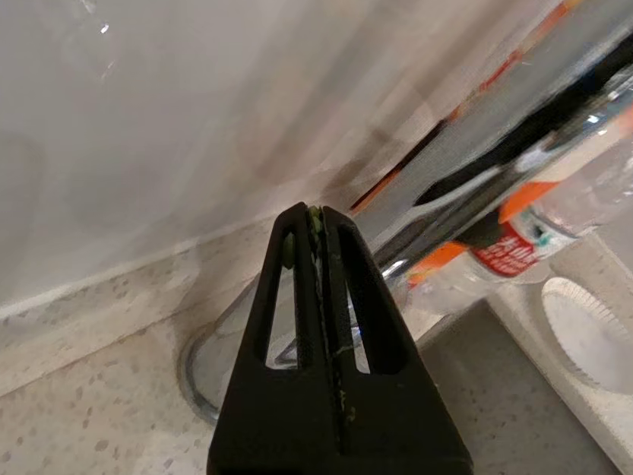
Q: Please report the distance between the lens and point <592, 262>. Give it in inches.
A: Roughly 18.5in from the viewpoint.
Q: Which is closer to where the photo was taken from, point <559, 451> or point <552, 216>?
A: It looks like point <552, 216> is nearer.
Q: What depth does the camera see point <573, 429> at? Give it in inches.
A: About 16.2in from the camera.
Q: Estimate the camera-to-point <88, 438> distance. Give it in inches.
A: Around 7.6in.
